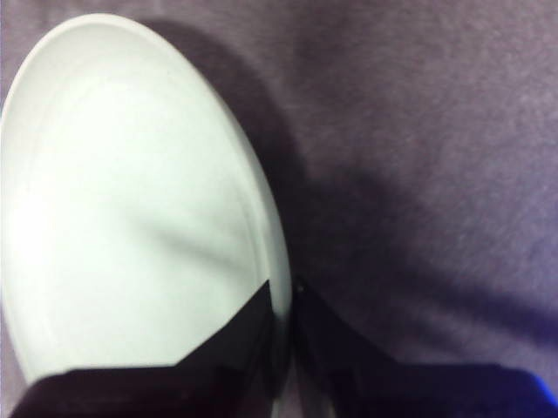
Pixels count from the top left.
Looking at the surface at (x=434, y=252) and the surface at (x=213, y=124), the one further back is the surface at (x=213, y=124).
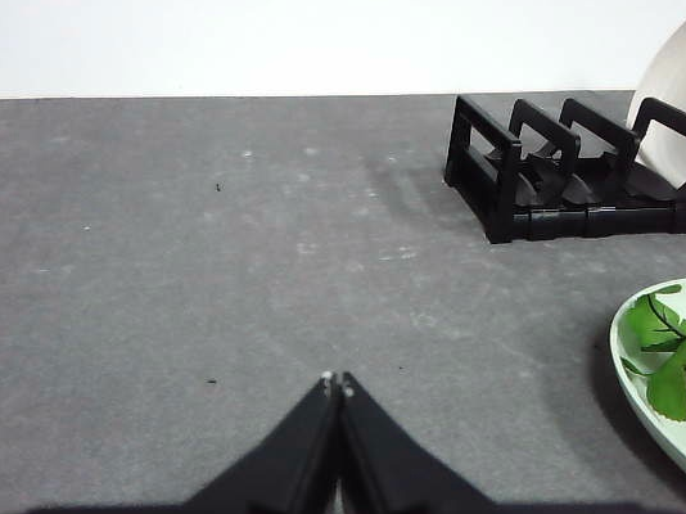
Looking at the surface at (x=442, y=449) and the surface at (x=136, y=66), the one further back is the surface at (x=136, y=66).
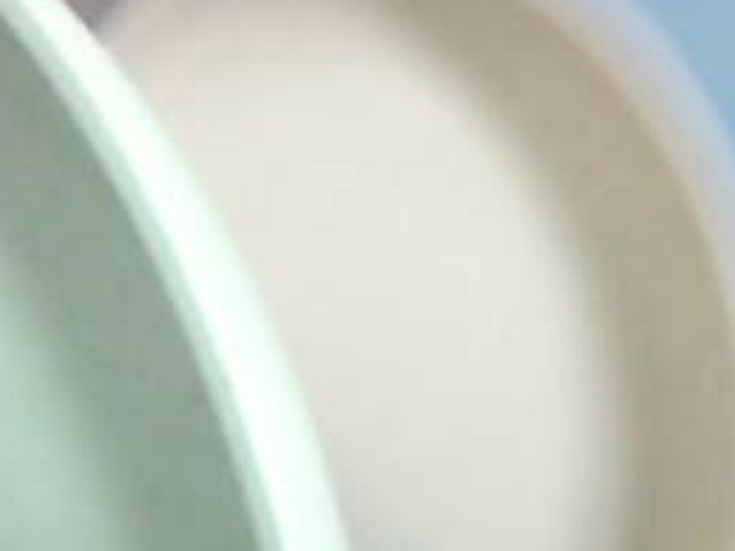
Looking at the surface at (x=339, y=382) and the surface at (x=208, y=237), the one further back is the surface at (x=339, y=382).
